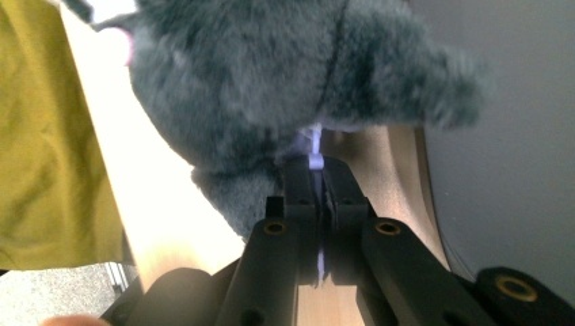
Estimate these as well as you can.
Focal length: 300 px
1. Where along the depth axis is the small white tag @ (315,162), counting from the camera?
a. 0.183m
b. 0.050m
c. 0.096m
c. 0.096m
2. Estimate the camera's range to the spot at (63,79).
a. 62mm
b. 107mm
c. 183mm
c. 183mm
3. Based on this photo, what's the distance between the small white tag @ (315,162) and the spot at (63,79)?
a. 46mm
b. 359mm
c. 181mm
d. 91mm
c. 181mm
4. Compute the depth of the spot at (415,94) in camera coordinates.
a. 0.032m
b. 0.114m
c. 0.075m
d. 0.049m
c. 0.075m
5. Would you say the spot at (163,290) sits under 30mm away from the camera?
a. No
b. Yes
a. No
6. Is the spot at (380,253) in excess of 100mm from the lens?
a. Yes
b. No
b. No
